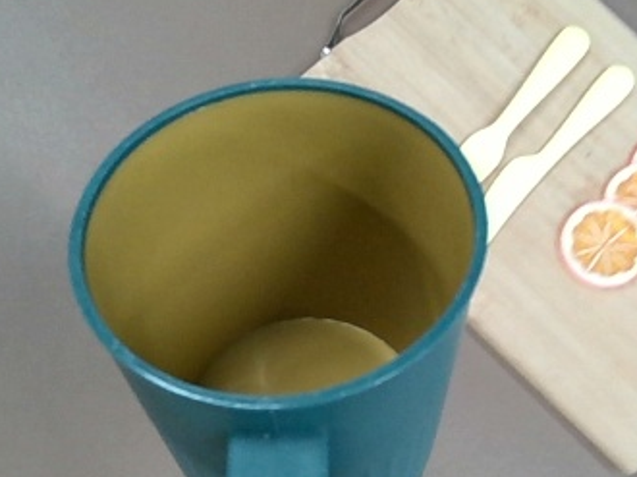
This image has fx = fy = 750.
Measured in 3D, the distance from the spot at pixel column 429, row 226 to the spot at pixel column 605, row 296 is 0.338 metres.
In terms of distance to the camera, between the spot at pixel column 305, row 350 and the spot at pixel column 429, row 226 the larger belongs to the spot at pixel column 305, row 350.
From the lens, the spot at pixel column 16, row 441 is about 0.438 metres away.
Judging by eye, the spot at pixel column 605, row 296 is 0.478 metres from the camera.
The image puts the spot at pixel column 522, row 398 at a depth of 0.470 metres.
